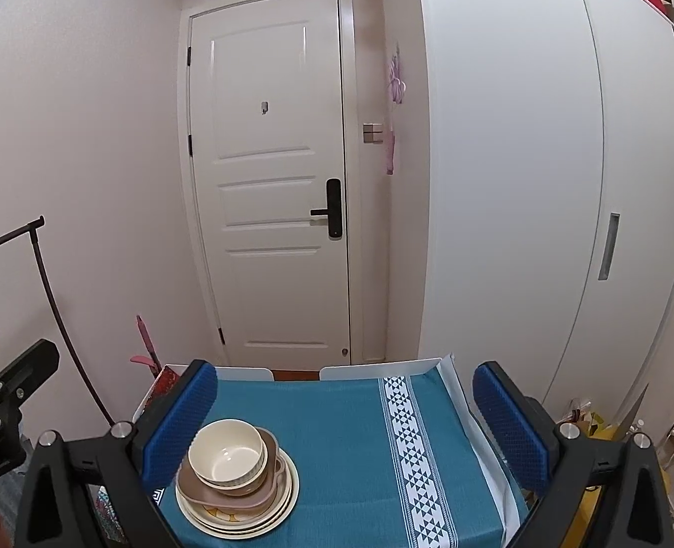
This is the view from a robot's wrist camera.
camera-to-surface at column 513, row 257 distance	0.625 m
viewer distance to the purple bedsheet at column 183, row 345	not in this picture
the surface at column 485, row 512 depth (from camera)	0.291 m
